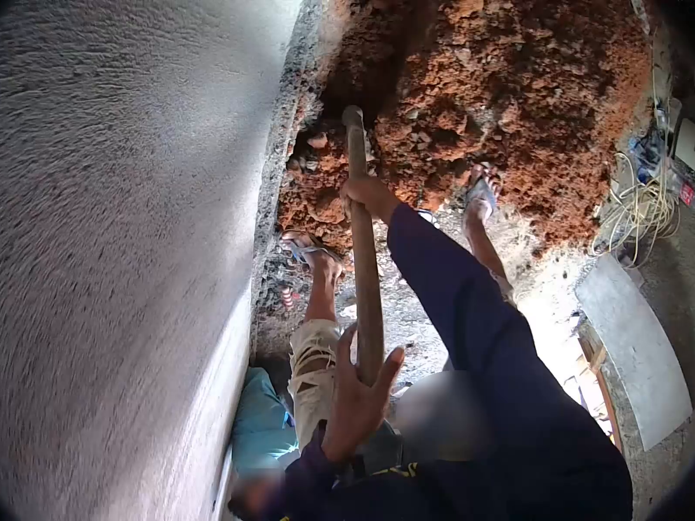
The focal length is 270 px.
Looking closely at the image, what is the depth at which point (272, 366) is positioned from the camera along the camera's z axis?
130.8cm

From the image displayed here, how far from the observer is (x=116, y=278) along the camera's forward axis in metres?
0.16

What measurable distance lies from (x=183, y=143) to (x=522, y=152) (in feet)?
2.64

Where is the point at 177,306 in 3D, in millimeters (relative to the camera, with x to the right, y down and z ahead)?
(-231, 64, 309)

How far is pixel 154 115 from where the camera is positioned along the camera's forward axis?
0.503 ft

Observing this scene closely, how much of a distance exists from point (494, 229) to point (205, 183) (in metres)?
0.88

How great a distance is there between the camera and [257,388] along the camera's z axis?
43.39 inches

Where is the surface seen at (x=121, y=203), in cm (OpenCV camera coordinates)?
(-17.7, -4.5, 15.1)

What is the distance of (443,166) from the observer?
2.234ft

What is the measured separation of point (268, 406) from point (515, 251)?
1258 mm

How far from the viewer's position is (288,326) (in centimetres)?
117.4

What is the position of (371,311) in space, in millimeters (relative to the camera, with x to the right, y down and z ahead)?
(30, 66, 338)

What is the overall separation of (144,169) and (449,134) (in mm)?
743

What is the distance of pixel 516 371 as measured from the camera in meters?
0.19

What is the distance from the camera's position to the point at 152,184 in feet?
0.62

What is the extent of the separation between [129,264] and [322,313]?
591 mm

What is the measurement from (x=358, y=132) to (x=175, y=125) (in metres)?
0.47

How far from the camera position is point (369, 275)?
1.227ft
